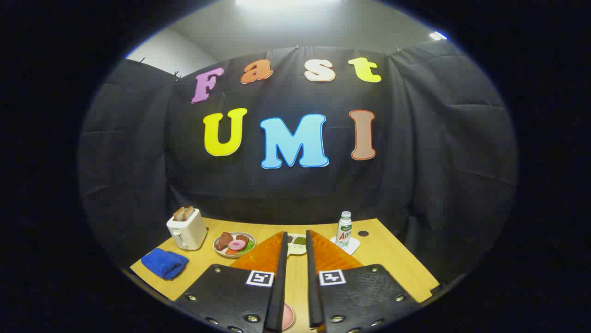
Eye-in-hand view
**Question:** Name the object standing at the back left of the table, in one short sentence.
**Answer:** It is a white toaster with bread in it.

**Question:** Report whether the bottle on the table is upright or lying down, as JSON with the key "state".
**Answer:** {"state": "upright"}

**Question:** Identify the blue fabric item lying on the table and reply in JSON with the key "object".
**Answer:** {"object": "towel"}

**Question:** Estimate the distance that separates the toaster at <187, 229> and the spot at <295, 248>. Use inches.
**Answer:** Straight line: 17.6 inches.

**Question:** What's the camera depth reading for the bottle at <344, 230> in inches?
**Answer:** Maybe 20.2 inches.

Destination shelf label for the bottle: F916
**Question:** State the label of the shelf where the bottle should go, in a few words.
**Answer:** Shelf F916

